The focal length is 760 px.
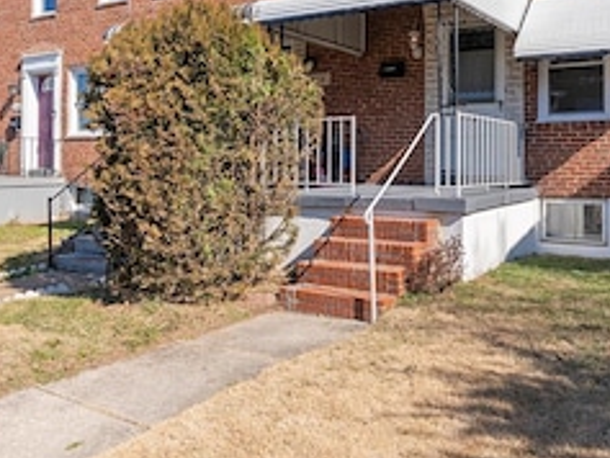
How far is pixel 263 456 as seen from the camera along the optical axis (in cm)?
432

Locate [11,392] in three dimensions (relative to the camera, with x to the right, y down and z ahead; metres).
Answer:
(-2.11, 1.15, 5.75)

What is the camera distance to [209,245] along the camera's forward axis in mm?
7971

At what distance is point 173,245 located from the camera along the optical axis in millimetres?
7854

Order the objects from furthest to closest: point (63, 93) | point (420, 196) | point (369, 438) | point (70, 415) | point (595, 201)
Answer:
point (63, 93)
point (595, 201)
point (420, 196)
point (70, 415)
point (369, 438)

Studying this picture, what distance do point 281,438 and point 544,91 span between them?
26.3 ft

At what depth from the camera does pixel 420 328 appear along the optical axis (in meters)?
6.78

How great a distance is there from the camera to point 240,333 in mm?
7126

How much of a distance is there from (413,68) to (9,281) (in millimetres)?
6847

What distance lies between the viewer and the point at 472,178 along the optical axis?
9624mm

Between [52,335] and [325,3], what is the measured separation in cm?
575

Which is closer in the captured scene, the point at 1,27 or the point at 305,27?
the point at 305,27

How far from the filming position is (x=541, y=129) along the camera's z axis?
10.9m

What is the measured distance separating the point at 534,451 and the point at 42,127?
690 inches

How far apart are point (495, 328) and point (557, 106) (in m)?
5.44

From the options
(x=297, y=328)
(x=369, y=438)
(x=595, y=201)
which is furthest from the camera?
(x=595, y=201)

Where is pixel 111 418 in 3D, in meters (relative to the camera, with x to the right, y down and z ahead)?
(-1.24, 1.20, 5.15)

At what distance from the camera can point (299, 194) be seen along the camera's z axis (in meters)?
9.08

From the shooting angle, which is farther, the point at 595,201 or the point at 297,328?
the point at 595,201

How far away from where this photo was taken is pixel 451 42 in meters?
11.8

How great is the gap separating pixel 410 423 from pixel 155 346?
2963 mm

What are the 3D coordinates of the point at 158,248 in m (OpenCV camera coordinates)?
(-1.48, 0.17, 7.85)

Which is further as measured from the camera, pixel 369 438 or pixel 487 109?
pixel 487 109
